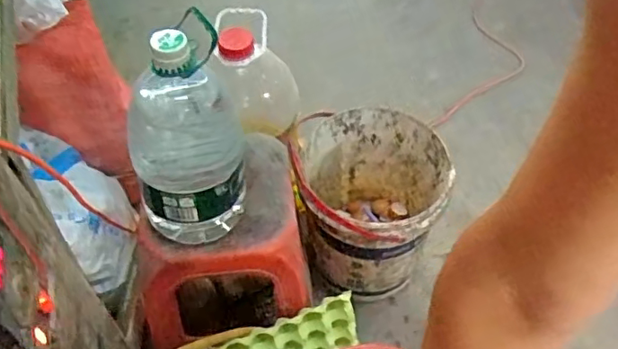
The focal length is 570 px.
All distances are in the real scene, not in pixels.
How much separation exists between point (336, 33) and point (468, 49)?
484mm

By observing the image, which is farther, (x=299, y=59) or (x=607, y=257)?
(x=299, y=59)

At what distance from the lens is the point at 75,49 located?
40.60 inches

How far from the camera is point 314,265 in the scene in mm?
1375

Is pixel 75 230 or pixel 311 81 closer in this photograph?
pixel 75 230

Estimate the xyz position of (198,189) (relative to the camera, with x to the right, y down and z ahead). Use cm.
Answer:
(-16.4, 2.2, 83.9)

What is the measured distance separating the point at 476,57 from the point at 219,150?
1464mm

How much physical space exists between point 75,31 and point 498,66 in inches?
58.54

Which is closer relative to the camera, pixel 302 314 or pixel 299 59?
pixel 302 314

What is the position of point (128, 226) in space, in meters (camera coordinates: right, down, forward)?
(-0.359, 0.102, 1.120)

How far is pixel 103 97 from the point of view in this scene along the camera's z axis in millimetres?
1127

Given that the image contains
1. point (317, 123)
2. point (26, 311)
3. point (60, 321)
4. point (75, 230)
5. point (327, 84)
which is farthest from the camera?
point (327, 84)

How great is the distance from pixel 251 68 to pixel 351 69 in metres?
0.72

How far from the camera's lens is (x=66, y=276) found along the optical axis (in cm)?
65.2

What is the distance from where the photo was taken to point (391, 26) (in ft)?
6.97

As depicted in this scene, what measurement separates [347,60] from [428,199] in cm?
75.7

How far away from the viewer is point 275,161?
107.1 cm

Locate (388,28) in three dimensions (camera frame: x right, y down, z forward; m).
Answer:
(0.292, -0.538, 2.104)

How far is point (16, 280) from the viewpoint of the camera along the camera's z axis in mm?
469

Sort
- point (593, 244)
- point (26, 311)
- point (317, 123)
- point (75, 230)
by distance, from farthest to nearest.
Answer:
1. point (317, 123)
2. point (75, 230)
3. point (26, 311)
4. point (593, 244)

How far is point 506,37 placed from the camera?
7.099 feet

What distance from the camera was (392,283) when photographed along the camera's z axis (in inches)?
54.18

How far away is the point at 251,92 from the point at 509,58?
3.712ft
